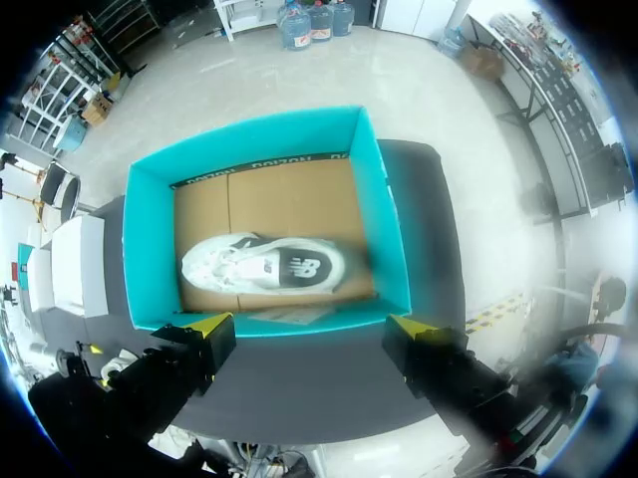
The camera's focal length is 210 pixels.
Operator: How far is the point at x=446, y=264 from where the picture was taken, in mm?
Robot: 372 millimetres.
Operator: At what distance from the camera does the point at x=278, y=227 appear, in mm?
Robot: 386 millimetres.
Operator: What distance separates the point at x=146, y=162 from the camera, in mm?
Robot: 266 millimetres.
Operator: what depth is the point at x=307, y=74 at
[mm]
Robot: 439 millimetres.
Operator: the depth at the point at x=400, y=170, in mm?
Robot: 395 millimetres.
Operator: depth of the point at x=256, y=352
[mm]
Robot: 365 millimetres.
